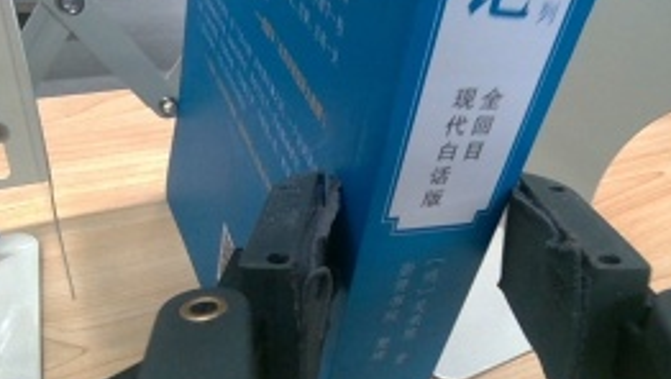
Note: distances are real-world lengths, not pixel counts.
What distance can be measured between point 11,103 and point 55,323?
8.4 cm

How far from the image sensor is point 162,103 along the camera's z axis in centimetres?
24.8

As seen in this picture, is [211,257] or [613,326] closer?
[613,326]

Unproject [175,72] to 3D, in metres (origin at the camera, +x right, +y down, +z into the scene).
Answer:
(-0.069, -0.051, 0.244)

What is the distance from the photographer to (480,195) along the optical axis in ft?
0.297

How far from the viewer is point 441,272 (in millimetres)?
97

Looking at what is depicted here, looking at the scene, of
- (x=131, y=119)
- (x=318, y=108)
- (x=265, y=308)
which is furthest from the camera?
(x=131, y=119)

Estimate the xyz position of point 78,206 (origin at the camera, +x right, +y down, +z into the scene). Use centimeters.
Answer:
(-11.9, 0.8, 26.2)

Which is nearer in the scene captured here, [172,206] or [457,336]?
[457,336]

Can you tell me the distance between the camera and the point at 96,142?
0.302 metres

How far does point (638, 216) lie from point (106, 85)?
1.485 metres

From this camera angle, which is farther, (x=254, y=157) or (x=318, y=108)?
(x=254, y=157)

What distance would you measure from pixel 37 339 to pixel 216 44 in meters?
0.123

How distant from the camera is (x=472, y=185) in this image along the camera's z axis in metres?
0.089

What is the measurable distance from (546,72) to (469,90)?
12mm

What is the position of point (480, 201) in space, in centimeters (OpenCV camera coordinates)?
(2.4, 0.2, 9.1)

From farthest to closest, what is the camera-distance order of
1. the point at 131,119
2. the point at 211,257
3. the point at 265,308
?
the point at 131,119, the point at 211,257, the point at 265,308

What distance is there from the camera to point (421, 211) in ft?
0.291

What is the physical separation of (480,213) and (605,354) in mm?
29

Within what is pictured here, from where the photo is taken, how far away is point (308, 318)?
77 millimetres

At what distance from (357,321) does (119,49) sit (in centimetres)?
17.4

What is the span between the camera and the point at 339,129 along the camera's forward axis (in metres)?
0.094

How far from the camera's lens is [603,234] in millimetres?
79
